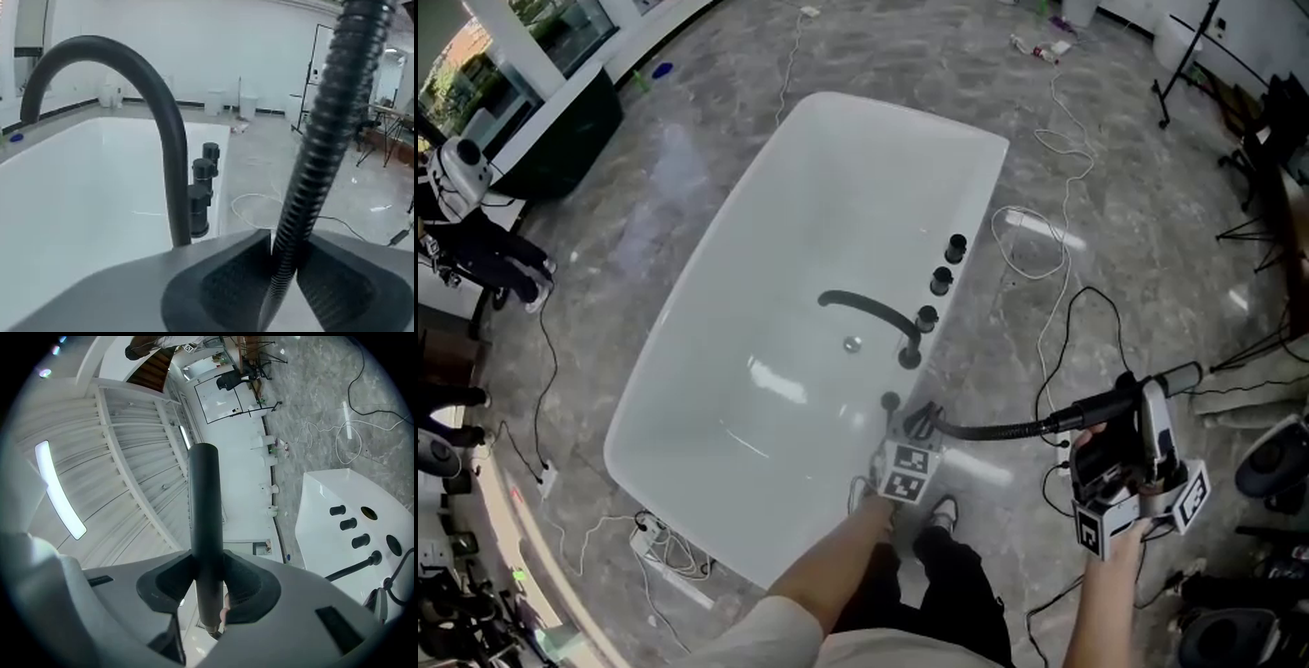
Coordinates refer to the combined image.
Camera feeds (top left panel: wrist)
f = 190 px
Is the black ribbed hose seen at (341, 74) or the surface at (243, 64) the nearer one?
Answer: the black ribbed hose seen at (341, 74)
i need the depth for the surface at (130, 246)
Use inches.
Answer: 33.3 inches
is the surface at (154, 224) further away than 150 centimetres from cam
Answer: nope
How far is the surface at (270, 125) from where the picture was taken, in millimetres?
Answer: 3081 millimetres
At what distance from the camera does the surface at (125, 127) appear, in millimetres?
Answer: 985 millimetres
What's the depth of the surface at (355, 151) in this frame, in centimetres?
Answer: 208.2 centimetres
